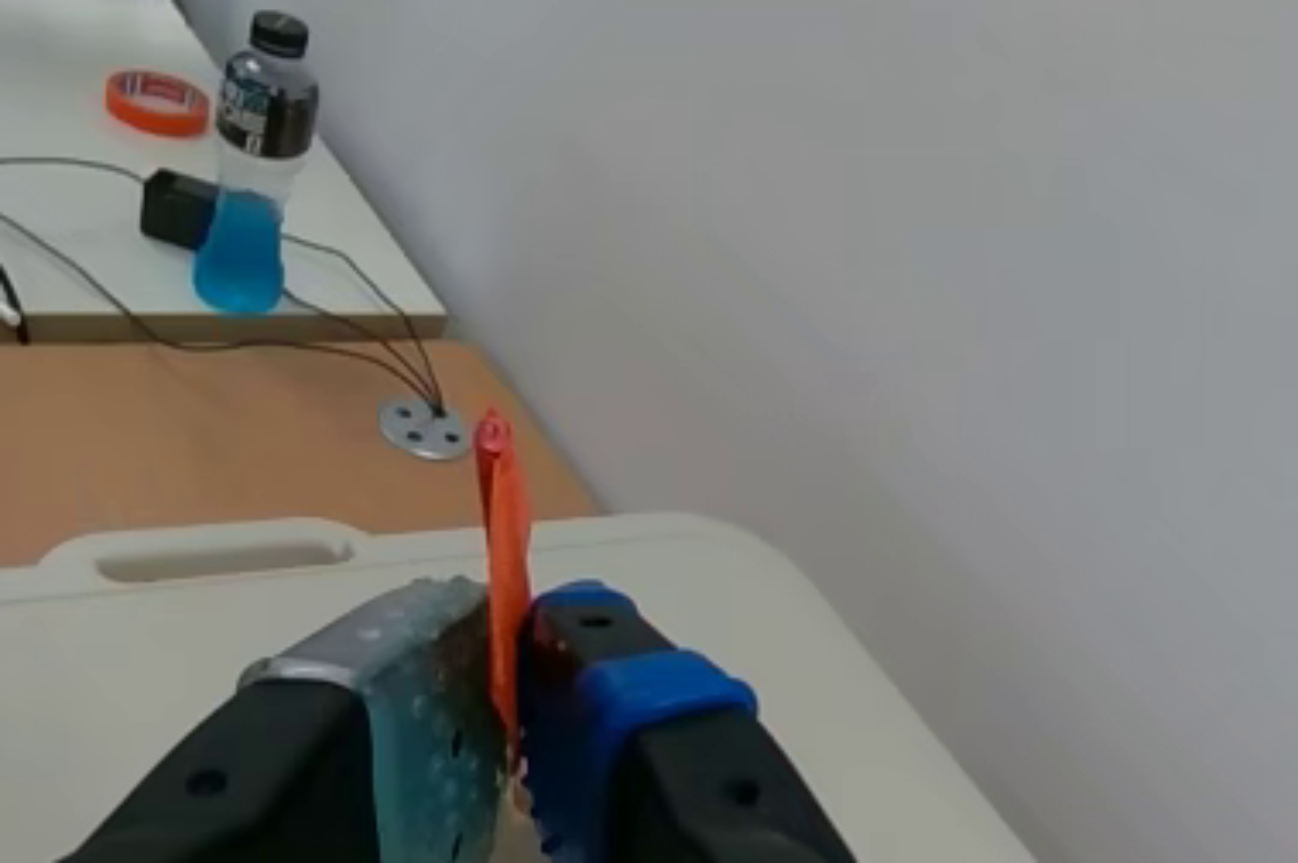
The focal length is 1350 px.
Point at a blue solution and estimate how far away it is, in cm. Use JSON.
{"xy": [238, 279], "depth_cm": 101.7}
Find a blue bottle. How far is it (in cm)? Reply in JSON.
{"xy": [268, 97], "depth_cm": 92.0}
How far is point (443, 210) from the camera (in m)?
1.139
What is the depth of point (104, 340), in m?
0.964
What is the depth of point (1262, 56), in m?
0.577
